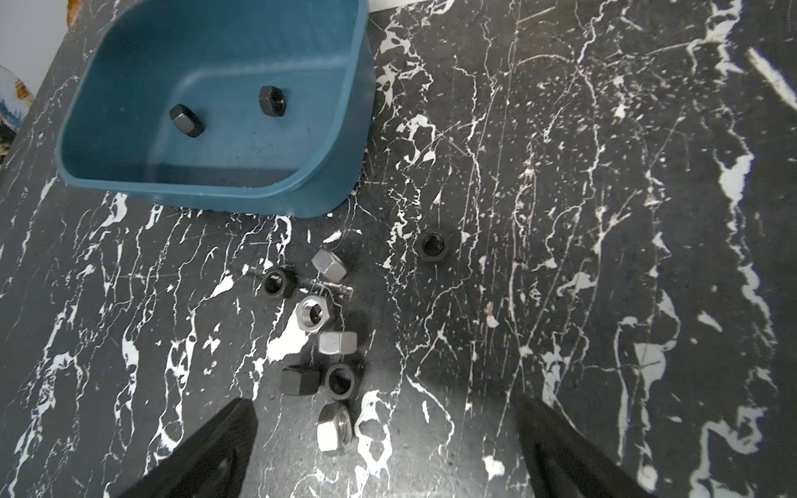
Assuming x increases rightward, does the shallow teal plastic storage box at pixel column 197, row 54 have a smaller x-coordinate than the image's centre pixel?
yes
If the shallow teal plastic storage box at pixel column 197, row 54 had to be moved to sit on the centre marker, should it go left or right?
right
Would the black nut at pixel column 300, row 379 survive a crop that discards everything to the right of the gripper?
yes
